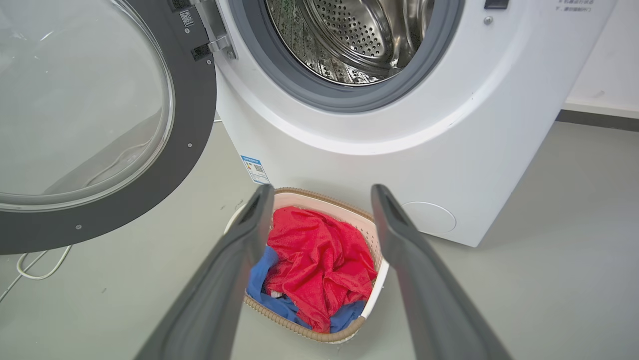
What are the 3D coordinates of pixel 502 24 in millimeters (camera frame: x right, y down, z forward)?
(205, -166, 262)

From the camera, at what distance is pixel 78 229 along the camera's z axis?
377mm

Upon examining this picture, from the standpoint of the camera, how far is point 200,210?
758 mm

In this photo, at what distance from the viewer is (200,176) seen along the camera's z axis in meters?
0.878

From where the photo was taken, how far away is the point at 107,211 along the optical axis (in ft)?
1.315

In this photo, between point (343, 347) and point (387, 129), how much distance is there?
0.411 metres

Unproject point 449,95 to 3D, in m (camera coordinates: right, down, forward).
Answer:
(0.186, -0.112, 0.341)

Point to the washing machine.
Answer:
(449, 125)

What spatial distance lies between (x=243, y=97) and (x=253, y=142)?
4.88 inches

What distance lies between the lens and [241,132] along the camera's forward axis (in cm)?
59.5

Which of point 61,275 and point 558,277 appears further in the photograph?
point 61,275

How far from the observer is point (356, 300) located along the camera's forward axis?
1.361ft

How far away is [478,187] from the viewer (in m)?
0.405

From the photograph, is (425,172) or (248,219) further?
(425,172)

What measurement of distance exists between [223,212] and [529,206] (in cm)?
82.4

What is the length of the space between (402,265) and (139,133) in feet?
1.513

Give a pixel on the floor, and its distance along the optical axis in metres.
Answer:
[574,280], 0.465 metres

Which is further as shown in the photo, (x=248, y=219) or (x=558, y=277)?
(x=558, y=277)

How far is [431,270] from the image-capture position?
72mm
